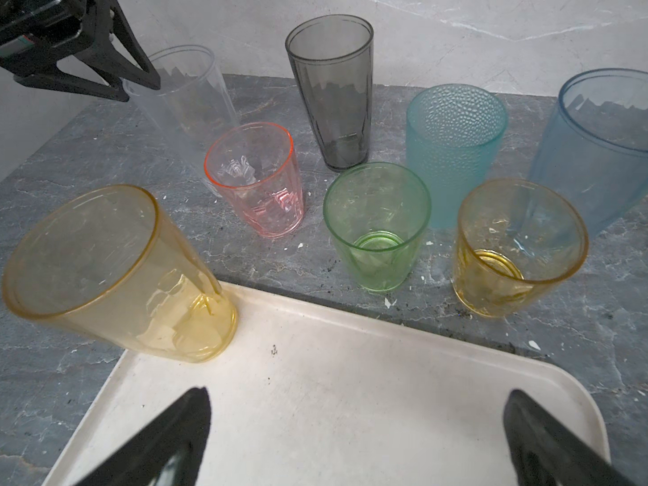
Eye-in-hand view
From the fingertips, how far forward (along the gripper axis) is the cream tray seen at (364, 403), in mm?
Approximately 93 mm

